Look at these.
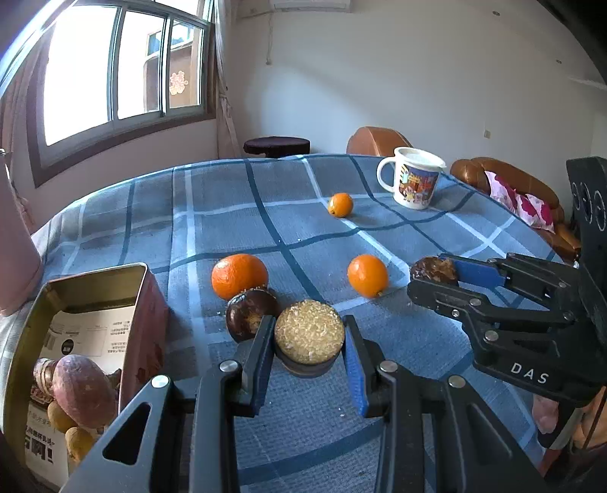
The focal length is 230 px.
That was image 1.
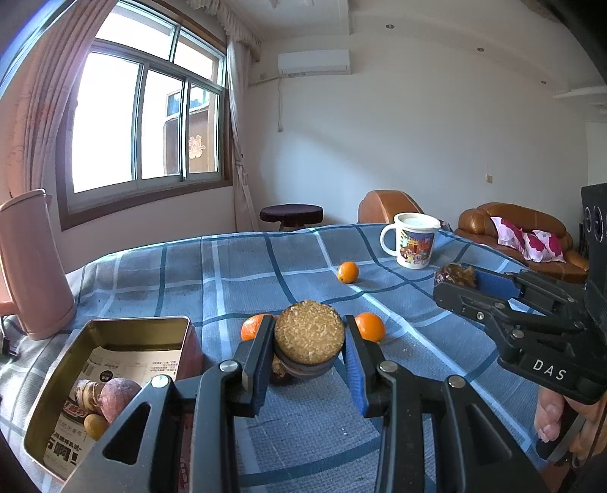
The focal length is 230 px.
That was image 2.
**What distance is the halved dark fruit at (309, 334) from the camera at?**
roughly 4.0 inches

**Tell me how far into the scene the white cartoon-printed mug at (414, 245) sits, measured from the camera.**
roughly 16.4 inches

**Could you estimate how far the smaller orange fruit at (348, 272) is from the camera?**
roughly 15.0 inches

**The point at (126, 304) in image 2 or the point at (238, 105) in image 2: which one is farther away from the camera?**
the point at (238, 105) in image 2

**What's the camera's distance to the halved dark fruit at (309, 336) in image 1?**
roughly 4.0 inches

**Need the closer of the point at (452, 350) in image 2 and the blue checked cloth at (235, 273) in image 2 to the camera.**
the point at (452, 350) in image 2

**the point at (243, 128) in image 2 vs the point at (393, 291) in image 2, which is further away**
the point at (243, 128) in image 2

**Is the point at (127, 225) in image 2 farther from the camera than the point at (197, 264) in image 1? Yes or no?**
yes

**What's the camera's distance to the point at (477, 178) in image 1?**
roughly 68.7 inches

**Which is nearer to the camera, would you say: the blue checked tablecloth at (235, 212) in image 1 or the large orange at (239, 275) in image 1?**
the large orange

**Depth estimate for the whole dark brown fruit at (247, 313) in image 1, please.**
roughly 5.9 inches

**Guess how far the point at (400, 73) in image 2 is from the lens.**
roughly 71.2 inches

